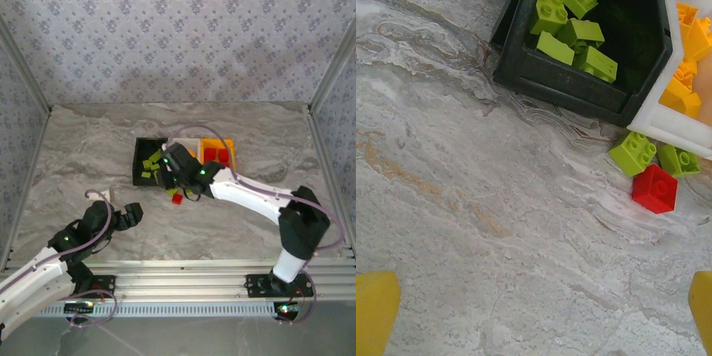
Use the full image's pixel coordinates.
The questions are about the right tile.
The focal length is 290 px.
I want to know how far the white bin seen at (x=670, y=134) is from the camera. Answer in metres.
0.259 m.
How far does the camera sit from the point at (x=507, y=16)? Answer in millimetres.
207 mm.
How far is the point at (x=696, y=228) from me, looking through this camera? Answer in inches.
11.5 in.
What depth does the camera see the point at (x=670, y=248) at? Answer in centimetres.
26.7 cm.
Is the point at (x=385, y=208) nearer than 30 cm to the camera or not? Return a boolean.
True
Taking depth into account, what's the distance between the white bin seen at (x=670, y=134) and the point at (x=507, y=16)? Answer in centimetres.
16.9 cm.
